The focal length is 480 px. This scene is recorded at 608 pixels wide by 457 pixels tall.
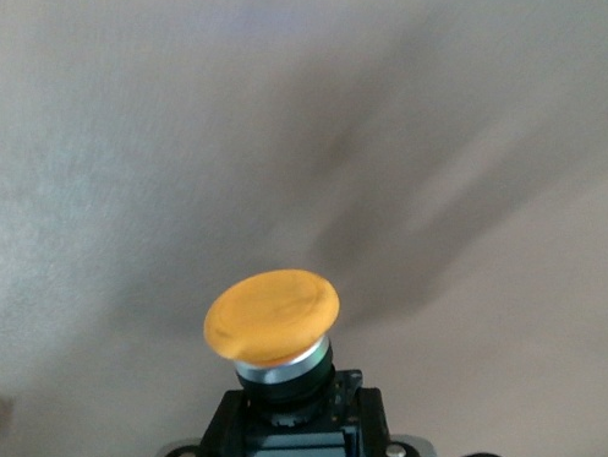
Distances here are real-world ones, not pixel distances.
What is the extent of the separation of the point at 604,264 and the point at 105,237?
0.701 ft

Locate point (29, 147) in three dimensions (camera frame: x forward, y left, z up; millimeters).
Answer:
(177, 99, 29)

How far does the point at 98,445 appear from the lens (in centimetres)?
26.0

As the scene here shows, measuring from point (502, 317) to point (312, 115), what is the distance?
0.427ft

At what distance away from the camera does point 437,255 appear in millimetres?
199

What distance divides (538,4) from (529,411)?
20.4 cm

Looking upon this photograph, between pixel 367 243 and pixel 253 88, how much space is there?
0.076 m

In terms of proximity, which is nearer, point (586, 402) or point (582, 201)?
point (582, 201)

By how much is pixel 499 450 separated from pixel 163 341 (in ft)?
0.655

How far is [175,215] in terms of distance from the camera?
0.624 ft

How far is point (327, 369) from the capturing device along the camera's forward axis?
0.455 feet

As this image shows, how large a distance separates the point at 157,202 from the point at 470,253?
0.426ft

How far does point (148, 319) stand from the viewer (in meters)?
0.216

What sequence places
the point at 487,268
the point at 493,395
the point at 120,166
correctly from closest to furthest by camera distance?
the point at 120,166
the point at 487,268
the point at 493,395

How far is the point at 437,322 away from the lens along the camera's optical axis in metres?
0.217

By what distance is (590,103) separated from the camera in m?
0.166

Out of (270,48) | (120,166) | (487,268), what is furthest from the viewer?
(487,268)

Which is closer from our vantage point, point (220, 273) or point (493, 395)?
point (220, 273)

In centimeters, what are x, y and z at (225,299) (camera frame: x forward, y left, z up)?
(14.0, 2.3, -2.1)

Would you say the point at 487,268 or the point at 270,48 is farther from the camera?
the point at 487,268

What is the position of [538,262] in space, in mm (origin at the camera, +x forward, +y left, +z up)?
(201, -103, -15)

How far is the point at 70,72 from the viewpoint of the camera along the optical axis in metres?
0.164

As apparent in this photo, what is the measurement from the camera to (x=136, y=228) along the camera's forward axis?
194 mm
